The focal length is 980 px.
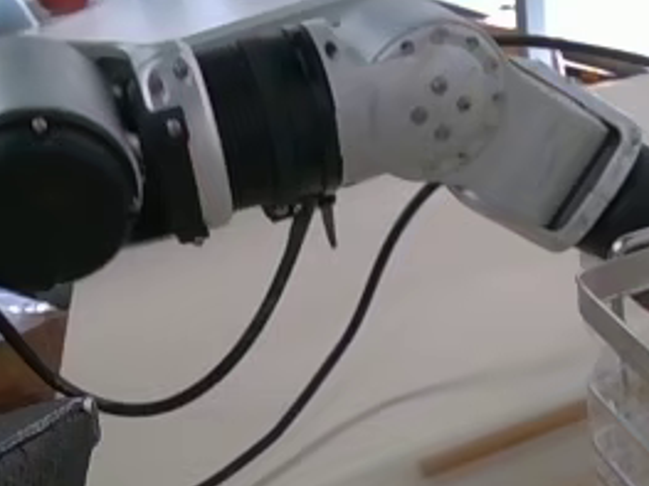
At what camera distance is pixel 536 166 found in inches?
14.29

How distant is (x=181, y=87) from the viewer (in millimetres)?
319

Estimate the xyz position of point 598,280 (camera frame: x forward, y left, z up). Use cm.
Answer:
(25.1, -6.9, -1.0)

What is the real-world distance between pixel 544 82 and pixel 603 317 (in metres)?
0.137

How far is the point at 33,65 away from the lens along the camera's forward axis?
29.9 centimetres

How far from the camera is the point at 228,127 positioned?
325mm

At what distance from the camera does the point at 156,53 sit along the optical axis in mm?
324

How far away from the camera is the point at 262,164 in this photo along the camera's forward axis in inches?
13.03

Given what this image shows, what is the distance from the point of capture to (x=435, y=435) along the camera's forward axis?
16.58 inches

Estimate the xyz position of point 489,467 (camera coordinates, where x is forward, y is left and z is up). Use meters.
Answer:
(0.397, -0.068, -0.093)

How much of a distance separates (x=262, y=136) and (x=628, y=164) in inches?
5.41

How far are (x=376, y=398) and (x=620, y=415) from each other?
20.3 centimetres

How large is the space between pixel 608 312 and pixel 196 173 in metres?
0.141

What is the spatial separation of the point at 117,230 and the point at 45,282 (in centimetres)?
2.8

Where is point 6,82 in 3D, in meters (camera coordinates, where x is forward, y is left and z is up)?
(0.292, 0.094, 0.047)

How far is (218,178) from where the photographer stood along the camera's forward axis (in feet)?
1.062

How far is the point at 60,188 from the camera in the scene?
28.9cm
